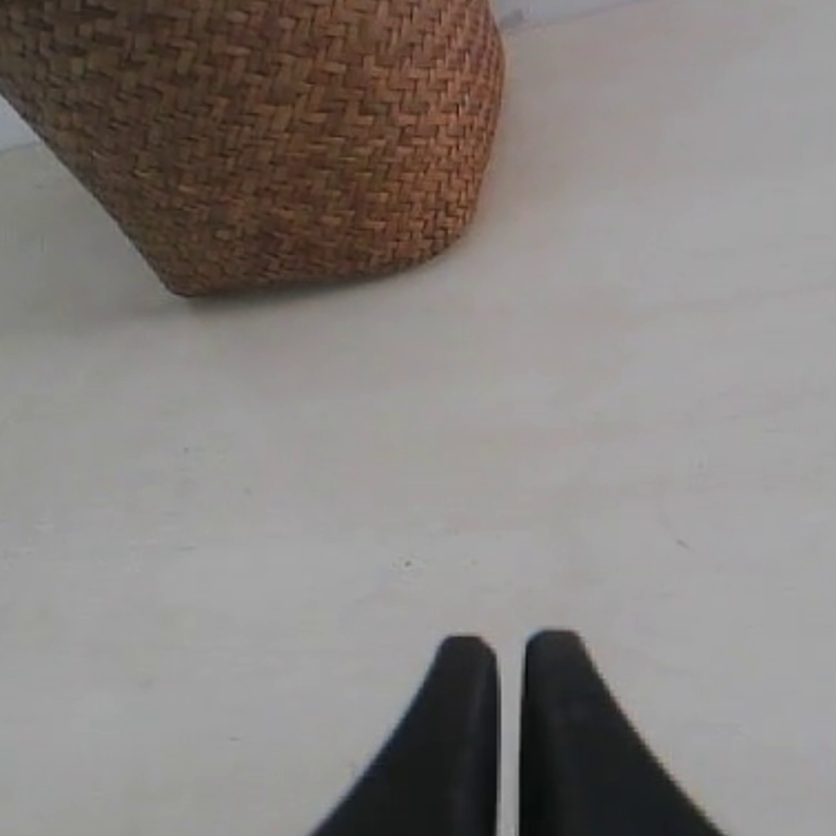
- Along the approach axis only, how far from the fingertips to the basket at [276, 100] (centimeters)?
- 33.7 centimeters.
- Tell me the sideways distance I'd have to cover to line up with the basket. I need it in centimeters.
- Left by 8.6 centimeters.
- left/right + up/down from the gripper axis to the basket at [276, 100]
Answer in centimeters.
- Left by 8.6 centimeters, up by 4.0 centimeters.
